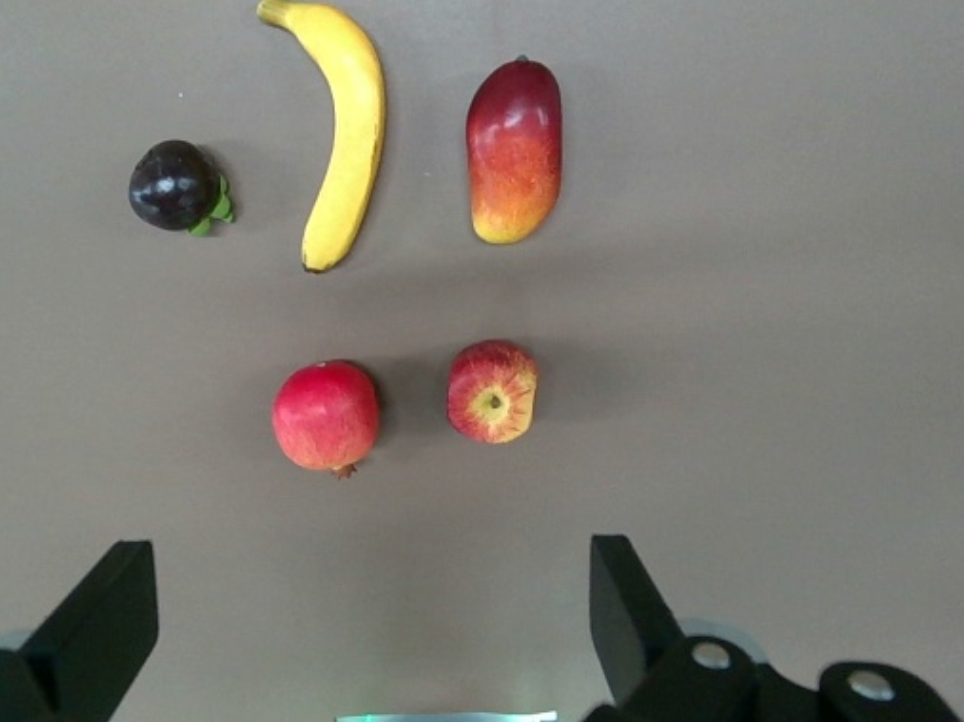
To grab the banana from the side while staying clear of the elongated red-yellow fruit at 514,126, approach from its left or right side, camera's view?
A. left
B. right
A. left
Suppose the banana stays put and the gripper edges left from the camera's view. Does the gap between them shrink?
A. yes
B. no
A. yes
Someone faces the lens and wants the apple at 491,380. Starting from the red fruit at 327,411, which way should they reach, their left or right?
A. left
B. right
A. left
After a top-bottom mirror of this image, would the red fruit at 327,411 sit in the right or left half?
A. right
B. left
B. left
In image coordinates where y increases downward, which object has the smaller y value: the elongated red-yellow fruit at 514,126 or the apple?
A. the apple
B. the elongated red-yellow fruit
B. the elongated red-yellow fruit
